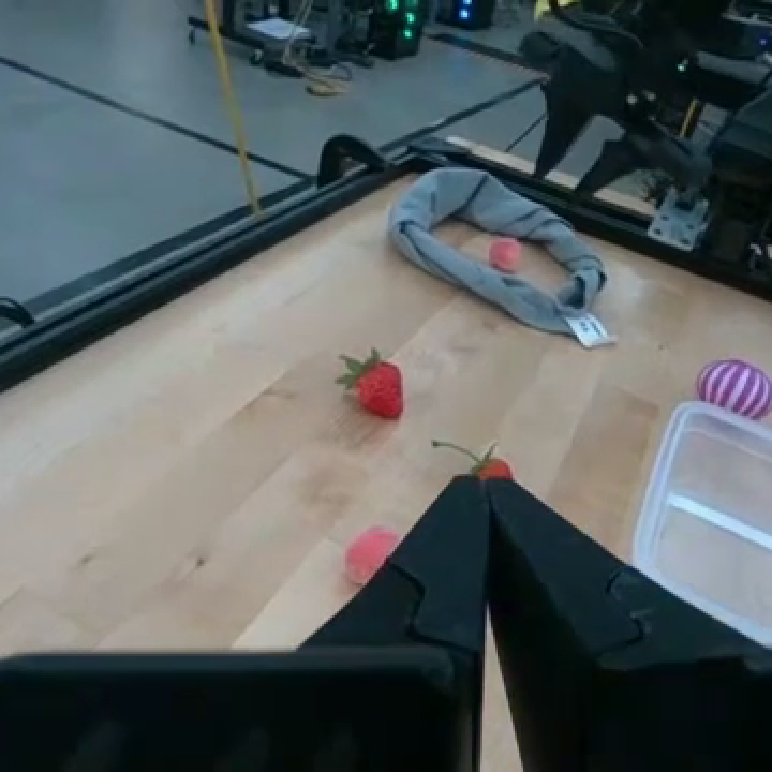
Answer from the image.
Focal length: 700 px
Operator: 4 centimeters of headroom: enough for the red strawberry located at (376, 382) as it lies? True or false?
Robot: True
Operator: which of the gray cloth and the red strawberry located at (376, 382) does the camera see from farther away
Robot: The farther one is the gray cloth.
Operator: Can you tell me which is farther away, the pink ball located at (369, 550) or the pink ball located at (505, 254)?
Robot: The pink ball located at (505, 254) lies farther out.
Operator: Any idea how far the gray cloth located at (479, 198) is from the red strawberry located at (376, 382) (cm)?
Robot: That's roughly 35.7 centimeters.
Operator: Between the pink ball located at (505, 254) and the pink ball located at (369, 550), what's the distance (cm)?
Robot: My estimate is 39.1 centimeters.
